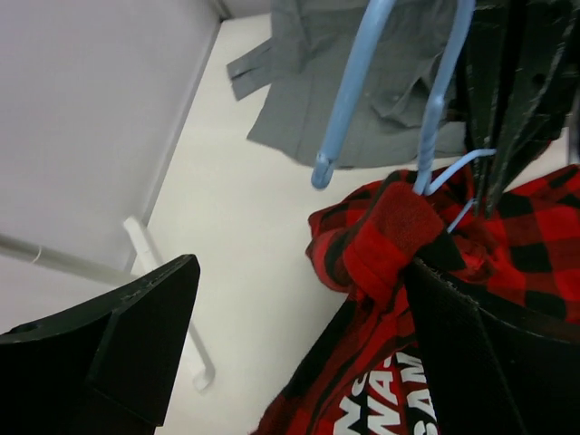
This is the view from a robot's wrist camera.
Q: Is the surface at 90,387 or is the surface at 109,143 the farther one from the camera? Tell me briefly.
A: That would be the surface at 109,143.
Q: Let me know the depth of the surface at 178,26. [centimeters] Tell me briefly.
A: Estimated at 80 cm.
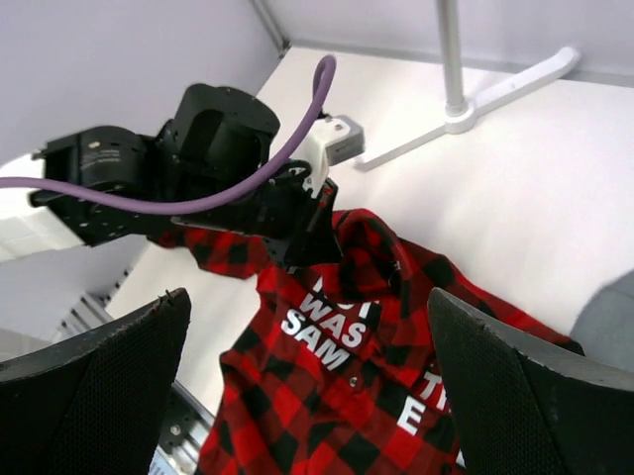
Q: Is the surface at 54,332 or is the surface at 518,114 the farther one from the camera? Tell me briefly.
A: That would be the surface at 54,332.
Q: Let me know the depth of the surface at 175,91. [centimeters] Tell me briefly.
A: Estimated at 79 cm.
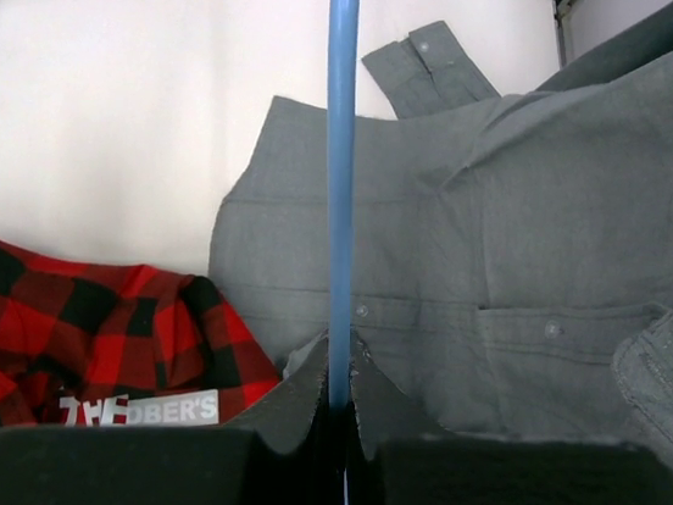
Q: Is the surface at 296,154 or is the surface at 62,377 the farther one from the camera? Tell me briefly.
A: That would be the surface at 296,154.
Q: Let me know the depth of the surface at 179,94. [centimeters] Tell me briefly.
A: Estimated at 51 cm.
